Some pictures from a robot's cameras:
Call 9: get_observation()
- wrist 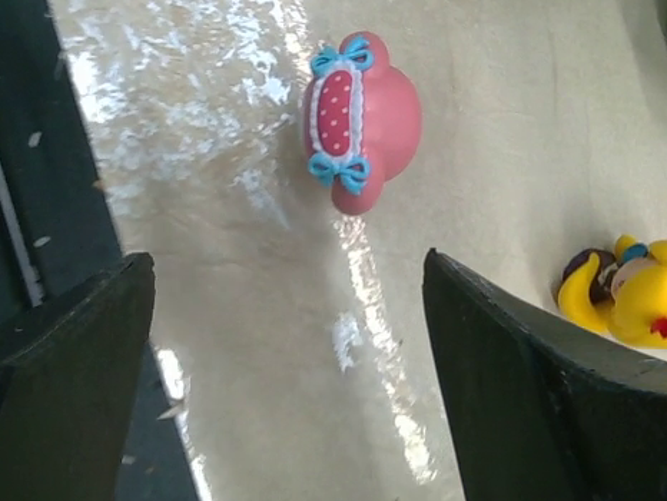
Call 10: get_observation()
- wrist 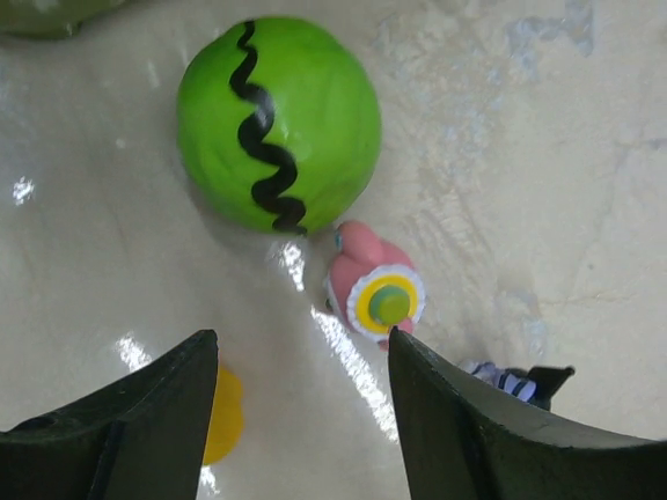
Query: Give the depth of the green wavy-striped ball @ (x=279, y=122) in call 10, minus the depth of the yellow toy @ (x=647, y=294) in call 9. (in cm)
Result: -3.2cm
